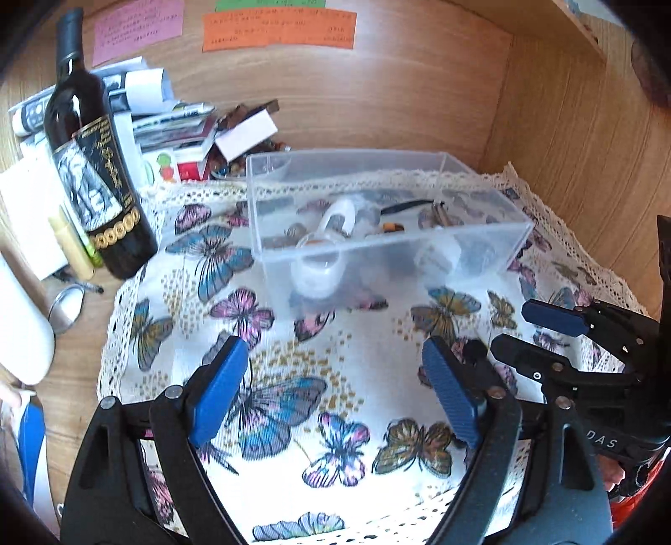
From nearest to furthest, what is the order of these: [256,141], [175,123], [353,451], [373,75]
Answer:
[353,451]
[175,123]
[256,141]
[373,75]

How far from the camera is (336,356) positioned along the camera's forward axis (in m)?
0.17

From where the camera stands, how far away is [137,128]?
17.2cm

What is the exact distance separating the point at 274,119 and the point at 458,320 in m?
0.34

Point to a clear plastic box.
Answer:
(482,239)

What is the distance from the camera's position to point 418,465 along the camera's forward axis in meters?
0.12

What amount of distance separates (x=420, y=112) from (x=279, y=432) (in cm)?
46.9

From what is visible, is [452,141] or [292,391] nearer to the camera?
[292,391]

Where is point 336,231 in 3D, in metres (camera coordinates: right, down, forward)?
(0.001, -0.036, 0.232)

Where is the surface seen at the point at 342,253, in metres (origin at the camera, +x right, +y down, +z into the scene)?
(0.004, -0.011, 0.152)

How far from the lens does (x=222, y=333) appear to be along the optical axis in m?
0.17

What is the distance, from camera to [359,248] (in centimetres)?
15.2

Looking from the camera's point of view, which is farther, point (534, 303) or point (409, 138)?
point (409, 138)

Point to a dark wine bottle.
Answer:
[97, 168]

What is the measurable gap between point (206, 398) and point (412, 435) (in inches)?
5.17

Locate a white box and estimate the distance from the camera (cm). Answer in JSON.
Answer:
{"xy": [248, 134], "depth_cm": 25.9}

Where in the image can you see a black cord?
[407,206]

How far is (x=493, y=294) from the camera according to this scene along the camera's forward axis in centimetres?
22.8

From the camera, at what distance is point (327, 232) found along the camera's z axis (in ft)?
0.70

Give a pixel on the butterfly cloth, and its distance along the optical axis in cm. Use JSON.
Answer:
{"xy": [336, 377], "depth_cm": 16.3}

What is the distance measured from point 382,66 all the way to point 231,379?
0.42m

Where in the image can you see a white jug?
(21, 327)

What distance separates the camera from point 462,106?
361 mm
